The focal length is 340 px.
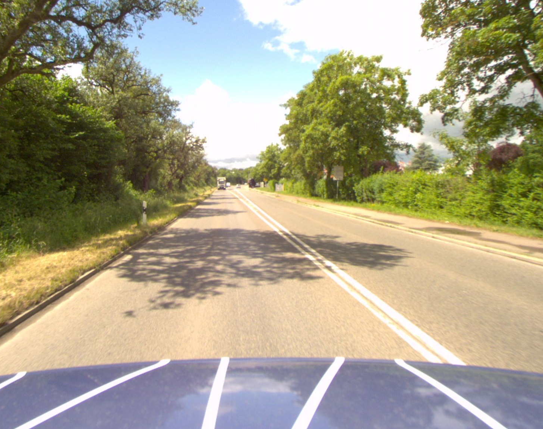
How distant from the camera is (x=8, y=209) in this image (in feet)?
30.7

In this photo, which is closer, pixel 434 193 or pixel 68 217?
pixel 68 217

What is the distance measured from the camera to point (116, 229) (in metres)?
13.0

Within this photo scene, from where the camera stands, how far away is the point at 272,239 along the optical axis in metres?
10.1

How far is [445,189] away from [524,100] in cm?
460

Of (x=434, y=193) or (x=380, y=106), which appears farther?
(x=380, y=106)

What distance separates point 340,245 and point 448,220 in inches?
296

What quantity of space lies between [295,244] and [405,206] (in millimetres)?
13233

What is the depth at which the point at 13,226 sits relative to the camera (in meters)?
8.80

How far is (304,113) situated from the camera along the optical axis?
31548 millimetres

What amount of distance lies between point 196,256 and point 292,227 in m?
5.44

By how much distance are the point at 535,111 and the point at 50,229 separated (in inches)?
648

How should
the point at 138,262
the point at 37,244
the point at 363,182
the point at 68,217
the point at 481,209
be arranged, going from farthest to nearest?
the point at 363,182 > the point at 481,209 > the point at 68,217 > the point at 37,244 > the point at 138,262

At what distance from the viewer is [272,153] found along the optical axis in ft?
222

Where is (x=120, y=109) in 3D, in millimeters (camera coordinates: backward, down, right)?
(-16671, -5541, -8067)

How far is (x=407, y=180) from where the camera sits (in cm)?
2022

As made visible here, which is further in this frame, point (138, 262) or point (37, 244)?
point (37, 244)

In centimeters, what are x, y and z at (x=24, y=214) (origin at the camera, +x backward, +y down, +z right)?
(-989, 4, -797)

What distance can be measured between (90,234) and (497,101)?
53.4 ft

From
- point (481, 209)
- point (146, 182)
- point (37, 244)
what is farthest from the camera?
point (146, 182)

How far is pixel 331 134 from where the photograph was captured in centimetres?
2629

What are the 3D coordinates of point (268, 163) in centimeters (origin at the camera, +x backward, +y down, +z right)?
(-6698, -1014, -119)

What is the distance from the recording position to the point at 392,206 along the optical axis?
21.3 meters
